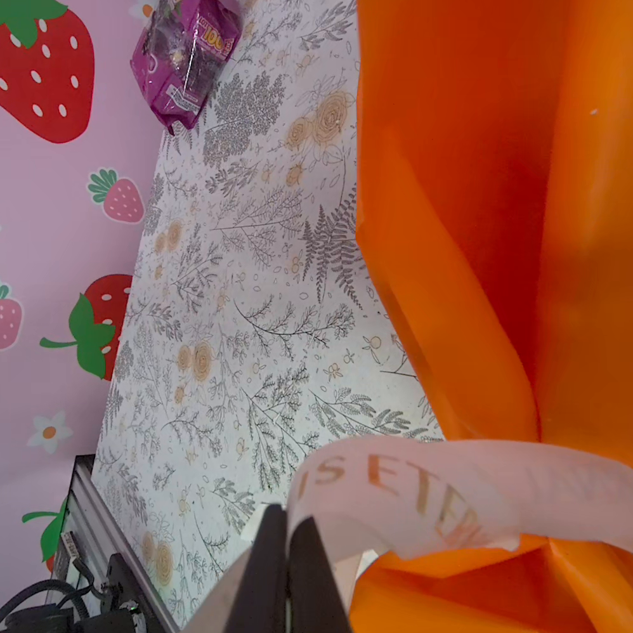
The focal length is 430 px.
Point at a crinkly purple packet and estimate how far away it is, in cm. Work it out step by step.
Location: (191, 35)
Edges: (147, 29), (222, 66)
Size in the image = sqrt((222 - 147)^2 + (66 - 29)^2) = 84 px
Real size: about 10.6 cm
Depth = focal length * real size / size in the image = 430 * 10.6 / 84 = 54.3 cm
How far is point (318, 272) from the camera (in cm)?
34.9
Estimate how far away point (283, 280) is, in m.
0.38
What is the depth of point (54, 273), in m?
0.64
